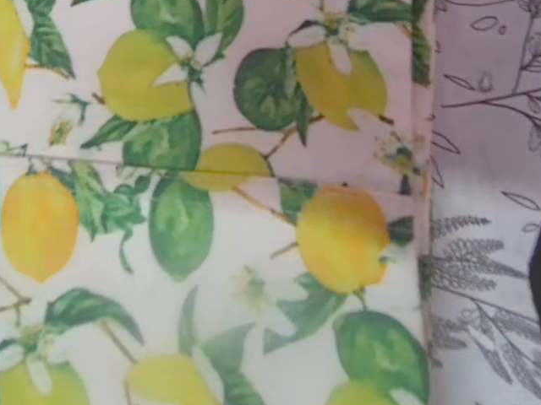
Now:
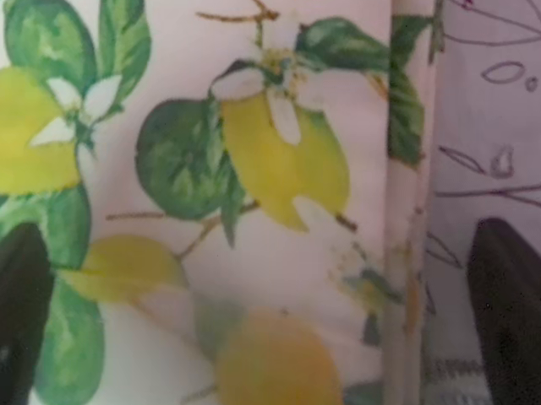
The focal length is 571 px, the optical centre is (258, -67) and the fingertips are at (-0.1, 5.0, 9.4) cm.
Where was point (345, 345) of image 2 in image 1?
[388, 197]
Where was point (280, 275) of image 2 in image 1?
[340, 159]
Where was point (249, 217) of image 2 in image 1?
[316, 125]
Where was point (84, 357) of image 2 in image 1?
[198, 232]
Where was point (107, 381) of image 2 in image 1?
[215, 248]
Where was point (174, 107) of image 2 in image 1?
[261, 54]
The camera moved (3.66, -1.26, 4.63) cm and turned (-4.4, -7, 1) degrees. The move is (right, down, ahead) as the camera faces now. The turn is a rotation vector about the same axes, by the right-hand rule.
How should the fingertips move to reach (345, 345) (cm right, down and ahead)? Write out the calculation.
Match in image 1: (388, 197)
Lens distortion: small
With the camera's turn undone = (388, 197) rotated by (4.4, 7, -1) degrees = (463, 151)
Disparity in y = 151 - 345 = -194 px
Pixels from centre = 151 - (-67) = 218 px
Depth = (focal length × move down - pixels from centre × move ahead) / disparity = (571 × (-1.26) - 218 × 4.63) / (-194) = (-719.46 - 1009.34) / (-194) = -1728.8 / (-194) = 8.9 cm
Right of the camera ≈ 1.4 cm
Down from the camera ≈ 6.1 cm
Offset = (right, down, depth) - fingertips = (1.4, 6.1, 8.9) - (-0.1, 5.0, 9.4) = (1.5, 1.1, -0.5) cm
Between the fingers? yes
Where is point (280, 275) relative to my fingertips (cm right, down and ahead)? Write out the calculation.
Match in image 1: (340, 159)
Lens distortion: small
With the camera's turn undone = (340, 159) rotated by (4.4, 7, -1) degrees = (413, 113)
Disparity in y = 113 - 275 = -162 px
Pixels from centre = 113 - (-67) = 180 px
Depth = (focal length × move down - pixels from centre × move ahead) / disparity = (571 × (-1.26) - 180 × 4.63) / (-162) = (-719.46 - 833.4) / (-162) = -1552.86 / (-162) = 9.6 cm
Right of the camera ≈ 0.4 cm
Down from the camera ≈ 5.4 cm
Offset = (right, down, depth) - fingertips = (0.4, 5.4, 9.6) - (-0.1, 5.0, 9.4) = (0.5, 0.4, 0.2) cm
Between the fingers? yes
